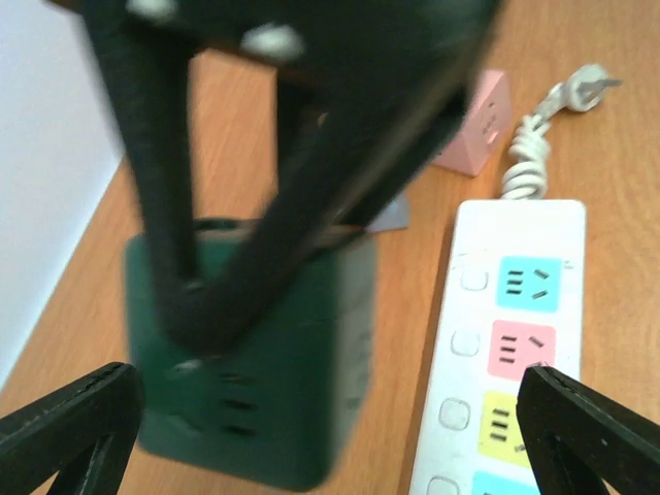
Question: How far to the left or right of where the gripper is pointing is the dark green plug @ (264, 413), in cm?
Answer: left by 1.4 centimeters

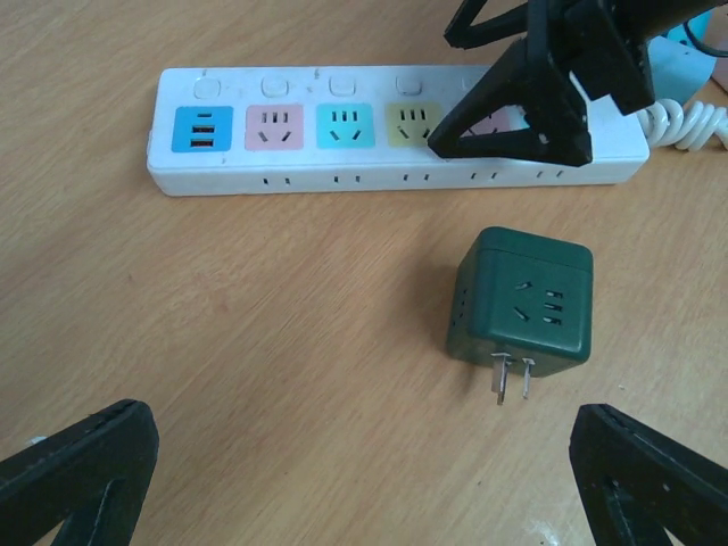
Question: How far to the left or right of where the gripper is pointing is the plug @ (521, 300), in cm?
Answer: right by 7.0 centimeters

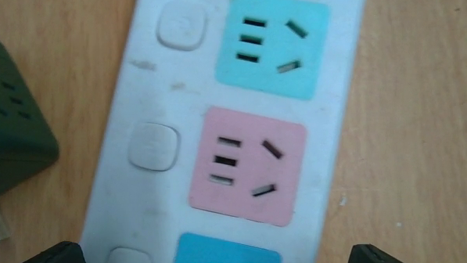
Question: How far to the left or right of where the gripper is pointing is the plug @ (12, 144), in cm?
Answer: left by 6.6 centimeters

